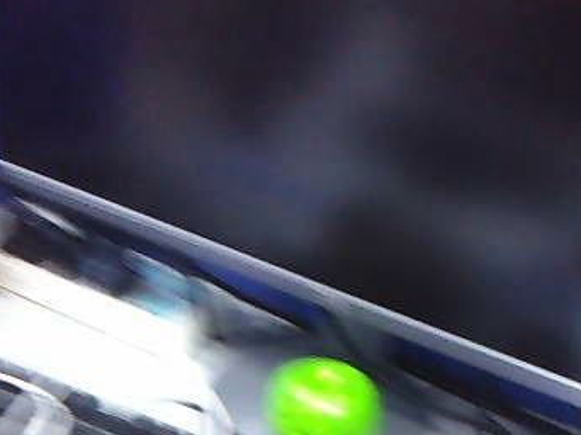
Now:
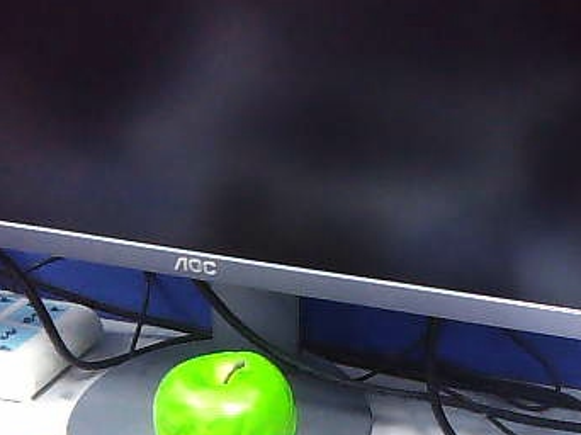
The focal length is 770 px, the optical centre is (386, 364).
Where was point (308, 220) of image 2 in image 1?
[411, 284]
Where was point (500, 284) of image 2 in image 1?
[544, 361]
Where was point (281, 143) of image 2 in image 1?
[403, 227]
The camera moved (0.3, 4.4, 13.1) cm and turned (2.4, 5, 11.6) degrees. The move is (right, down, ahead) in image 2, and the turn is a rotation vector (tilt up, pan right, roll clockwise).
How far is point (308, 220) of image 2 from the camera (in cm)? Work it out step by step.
Match in image 1: (411, 284)
Lens distortion: small
Corrected for the turn = (411, 284) rotated by (-2.4, -5, -11.6) degrees = (331, 320)
Disparity in y = 320 - 220 = 100 px
Pixels from centre = 320 - 364 = -44 px
Depth = (focal length * move down - pixels from centre * move ahead) / disparity = (770 * 4.4 - (-44) * 13.1) / 100 = (3388 - (-576.4)) / 100 = 3964.4 / 100 = 39.6 cm
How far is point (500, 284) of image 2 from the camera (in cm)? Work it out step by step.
Match in image 1: (544, 361)
Lens distortion: small
Corrected for the turn = (544, 361) rotated by (-2.4, -5, -11.6) degrees = (475, 368)
Disparity in y = 368 - 284 = 84 px
Pixels from centre = 368 - 364 = 4 px
Depth = (focal length * move down - pixels from centre * move ahead) / disparity = (770 * 4.4 - 4 * 13.1) / 84 = (3388 - 52.4) / 84 = 3335.6 / 84 = 39.7 cm
